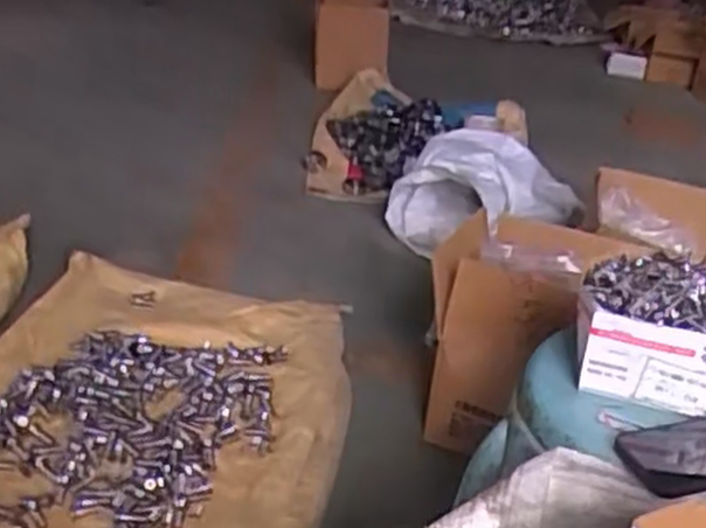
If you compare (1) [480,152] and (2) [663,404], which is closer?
(2) [663,404]

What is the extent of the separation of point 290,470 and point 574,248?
467mm

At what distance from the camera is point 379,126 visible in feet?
7.92

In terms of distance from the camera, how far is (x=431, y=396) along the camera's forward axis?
1251 mm

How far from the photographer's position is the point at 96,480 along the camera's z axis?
3.705ft

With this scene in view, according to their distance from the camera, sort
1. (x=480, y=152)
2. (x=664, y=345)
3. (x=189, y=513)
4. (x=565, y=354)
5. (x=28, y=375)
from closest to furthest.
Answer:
1. (x=664, y=345)
2. (x=565, y=354)
3. (x=189, y=513)
4. (x=28, y=375)
5. (x=480, y=152)

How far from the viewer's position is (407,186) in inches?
70.84

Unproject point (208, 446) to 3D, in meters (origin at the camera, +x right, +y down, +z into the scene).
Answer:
(-0.185, 0.237, 1.205)

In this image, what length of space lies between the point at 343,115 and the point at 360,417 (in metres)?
1.38

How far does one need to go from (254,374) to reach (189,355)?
0.326 feet

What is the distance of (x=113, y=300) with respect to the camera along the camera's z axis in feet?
4.95

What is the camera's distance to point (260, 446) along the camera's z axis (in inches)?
47.78

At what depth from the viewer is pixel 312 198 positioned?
2073mm

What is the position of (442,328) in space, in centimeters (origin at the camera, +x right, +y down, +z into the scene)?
(11.9, 8.6, 122.1)

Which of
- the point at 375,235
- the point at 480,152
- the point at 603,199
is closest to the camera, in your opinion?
the point at 603,199

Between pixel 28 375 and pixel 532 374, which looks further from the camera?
pixel 28 375

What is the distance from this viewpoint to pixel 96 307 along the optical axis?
1.49m

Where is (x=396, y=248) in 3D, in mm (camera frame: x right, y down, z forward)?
(92, -30, 1908)

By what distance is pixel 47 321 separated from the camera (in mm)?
1403

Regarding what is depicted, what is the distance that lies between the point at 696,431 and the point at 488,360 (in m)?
0.43

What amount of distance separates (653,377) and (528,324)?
1.204 feet

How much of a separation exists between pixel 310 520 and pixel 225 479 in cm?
14.1

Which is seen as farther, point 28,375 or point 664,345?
point 28,375
